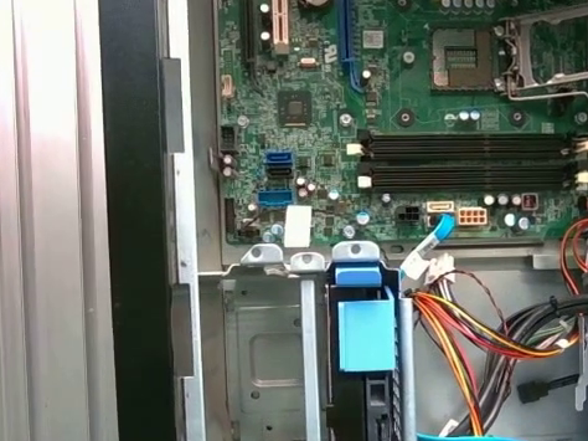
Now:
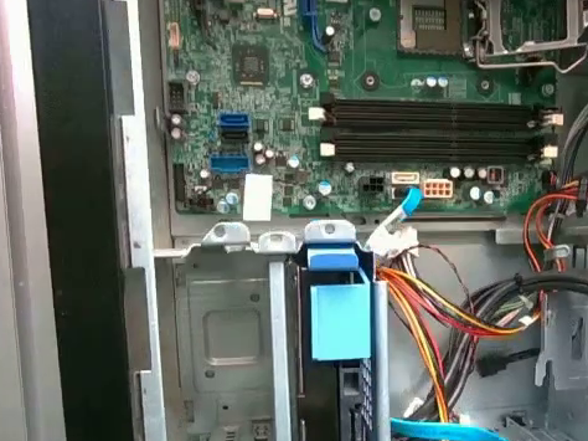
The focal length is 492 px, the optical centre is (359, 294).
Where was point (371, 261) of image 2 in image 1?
[397, 280]
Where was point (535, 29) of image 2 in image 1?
[565, 61]
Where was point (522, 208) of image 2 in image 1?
[559, 233]
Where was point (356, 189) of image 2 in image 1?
[393, 218]
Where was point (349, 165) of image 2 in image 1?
[385, 196]
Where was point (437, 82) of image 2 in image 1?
[469, 116]
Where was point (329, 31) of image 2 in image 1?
[366, 75]
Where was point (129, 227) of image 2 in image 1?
[177, 249]
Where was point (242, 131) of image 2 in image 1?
[286, 167]
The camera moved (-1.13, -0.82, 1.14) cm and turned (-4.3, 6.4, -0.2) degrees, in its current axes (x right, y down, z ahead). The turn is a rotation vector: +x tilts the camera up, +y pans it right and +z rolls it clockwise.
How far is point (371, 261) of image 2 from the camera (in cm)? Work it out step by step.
Same point in image 1: (397, 280)
Lens distortion: small
Corrected for the turn = (397, 280) rotated by (4.3, -6.4, 0.2) degrees = (342, 243)
Shift in x = 342 − 371 = -29 px
Pixels from centre = 342 − 359 = -17 px
Depth = (focal length × move right − pixels from centre × move ahead) / shift = (492 × (-1.13) − (-17) × 1.14) / (-29) = (-555.96 − (-19.38)) / (-29) = -536.58 / (-29) = 18.5 cm
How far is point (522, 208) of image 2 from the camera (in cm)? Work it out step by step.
Same point in image 1: (559, 233)
Lens distortion: small
Corrected for the turn = (559, 233) rotated by (4.3, -6.4, 0.2) degrees = (500, 199)
Shift in x = 500 − 522 = -22 px
Pixels from centre = 500 − 359 = 141 px
Depth = (focal length × move right − pixels from centre × move ahead) / shift = (492 × (-1.13) − 141 × 1.14) / (-22) = (-555.96 − 160.74) / (-22) = -716.7 / (-22) = 32.6 cm
